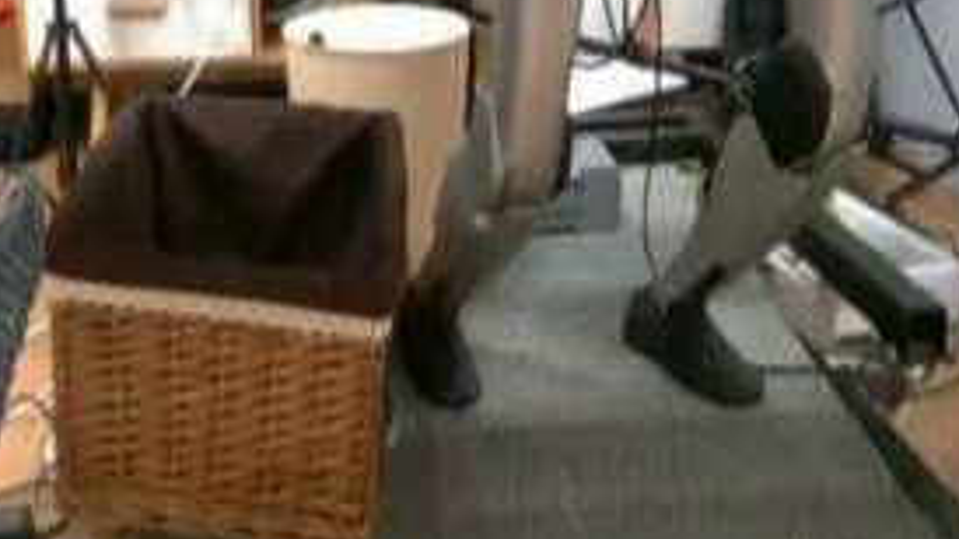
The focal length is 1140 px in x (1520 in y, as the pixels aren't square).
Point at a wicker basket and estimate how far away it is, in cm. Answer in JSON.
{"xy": [215, 414], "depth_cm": 102.0}
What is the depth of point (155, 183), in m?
1.311
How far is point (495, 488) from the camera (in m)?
1.140
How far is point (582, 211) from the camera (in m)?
1.700
